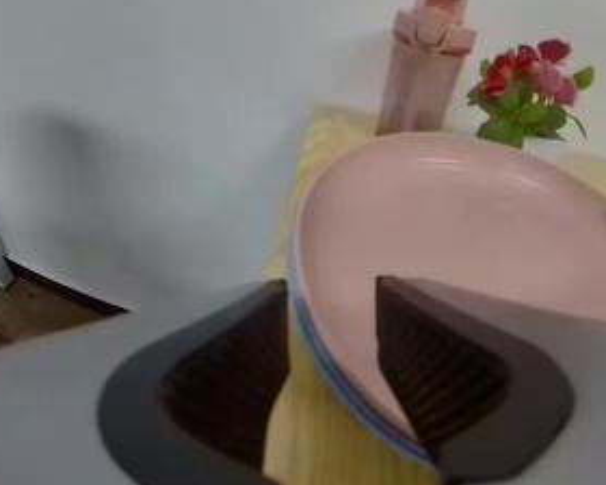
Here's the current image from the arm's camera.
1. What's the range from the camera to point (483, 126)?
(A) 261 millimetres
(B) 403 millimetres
A
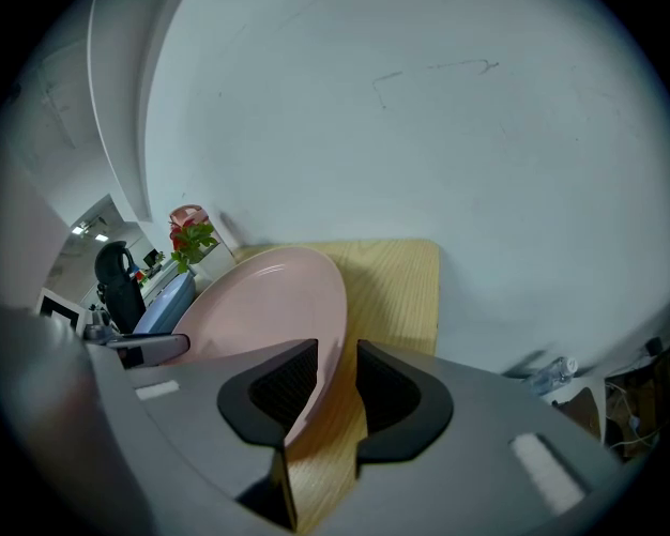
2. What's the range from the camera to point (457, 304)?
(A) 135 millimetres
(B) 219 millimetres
B
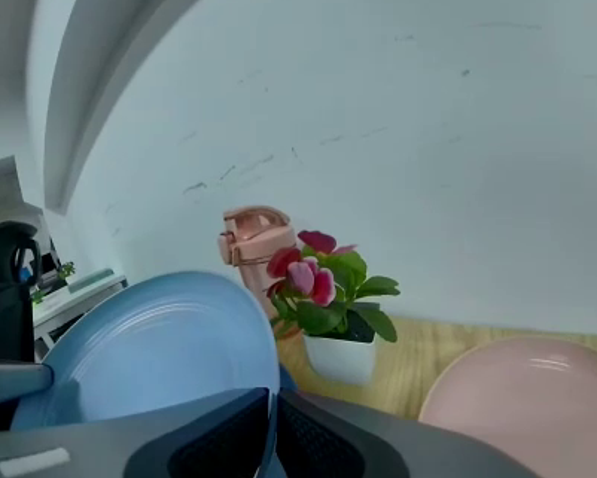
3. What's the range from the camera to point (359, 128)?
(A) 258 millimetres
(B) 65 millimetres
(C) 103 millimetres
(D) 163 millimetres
A
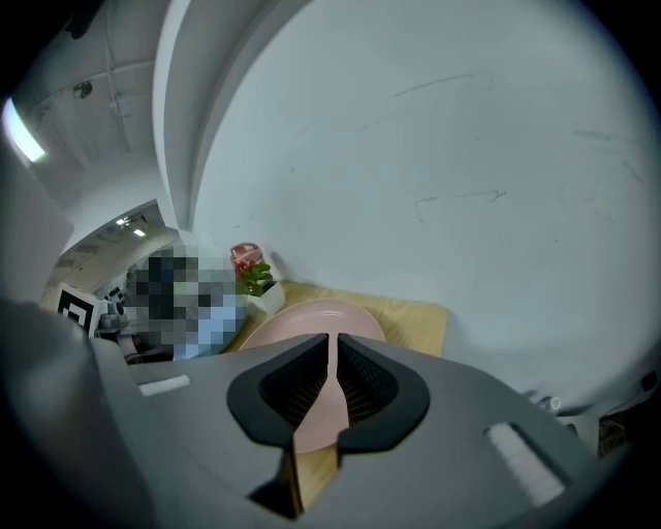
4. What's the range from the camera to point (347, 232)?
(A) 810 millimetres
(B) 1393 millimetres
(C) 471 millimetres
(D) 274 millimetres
D
